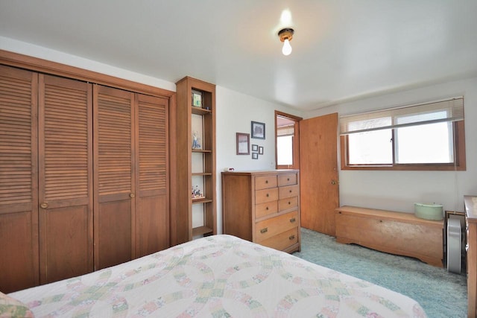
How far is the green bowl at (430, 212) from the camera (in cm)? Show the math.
Edge pixels: (414, 210), (443, 212)
Actual size ≈ 37.1 cm
Size in pixels = √((443 − 414)² + (212 − 210)²) = 29 px
Focal length ≈ 210 px
Distance = focal length × actual size ÷ size in pixels = 210 × 37.1 ÷ 29 = 268.7 cm
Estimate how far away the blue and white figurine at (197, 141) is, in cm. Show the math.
Edge pixels: (196, 131), (196, 149)
Actual size ≈ 22.9 cm
Size in pixels = 149 − 131 = 18 px
Distance = focal length × actual size ÷ size in pixels = 210 × 22.9 ÷ 18 = 267.2 cm
